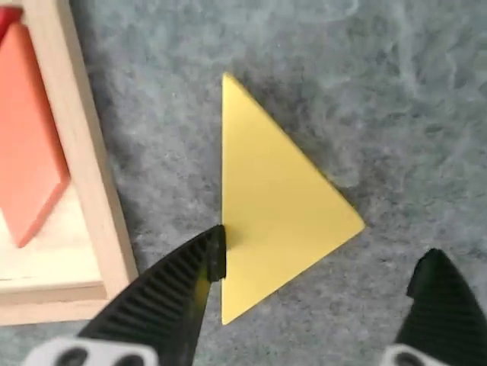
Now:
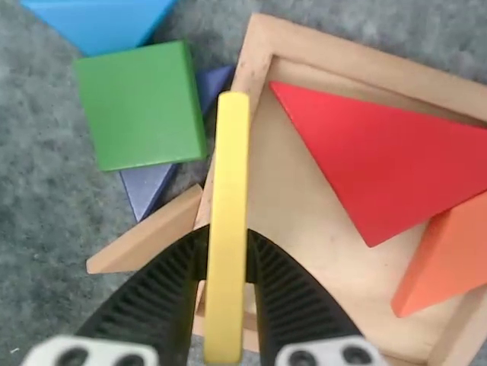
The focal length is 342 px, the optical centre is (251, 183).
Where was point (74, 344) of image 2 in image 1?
on the gripper
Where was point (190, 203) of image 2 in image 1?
out of view
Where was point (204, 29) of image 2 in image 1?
out of view
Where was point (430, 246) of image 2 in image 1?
out of view
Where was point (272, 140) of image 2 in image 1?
out of view
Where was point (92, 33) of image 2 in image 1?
out of view
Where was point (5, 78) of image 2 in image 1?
out of view
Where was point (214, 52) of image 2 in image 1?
out of view
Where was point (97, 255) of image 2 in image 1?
out of view
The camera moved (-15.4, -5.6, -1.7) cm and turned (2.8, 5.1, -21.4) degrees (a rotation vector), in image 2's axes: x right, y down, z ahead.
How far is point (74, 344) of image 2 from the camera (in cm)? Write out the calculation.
Match in image 1: it moves with the camera, so can't triangulate
Depth ≈ 7.3 cm
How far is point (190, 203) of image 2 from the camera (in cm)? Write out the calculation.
Match in image 1: out of view, so can't triangulate
Depth ≈ 12.4 cm
